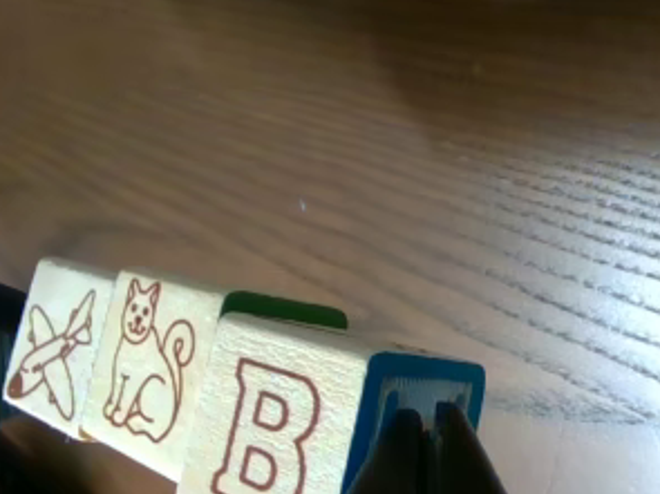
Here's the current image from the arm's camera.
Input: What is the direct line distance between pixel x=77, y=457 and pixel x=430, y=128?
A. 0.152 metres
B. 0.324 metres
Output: B.
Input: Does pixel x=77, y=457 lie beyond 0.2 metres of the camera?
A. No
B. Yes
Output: B.
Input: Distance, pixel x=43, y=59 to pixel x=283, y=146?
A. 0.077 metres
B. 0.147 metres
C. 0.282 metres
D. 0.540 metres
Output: B.
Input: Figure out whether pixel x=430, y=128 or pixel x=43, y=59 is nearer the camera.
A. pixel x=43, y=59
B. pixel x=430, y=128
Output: B.
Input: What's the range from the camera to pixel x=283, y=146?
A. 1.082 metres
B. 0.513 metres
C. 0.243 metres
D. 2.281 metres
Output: C.
